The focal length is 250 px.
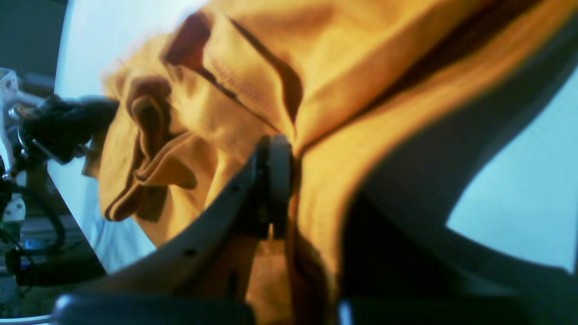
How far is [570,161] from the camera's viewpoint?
2.05 inches
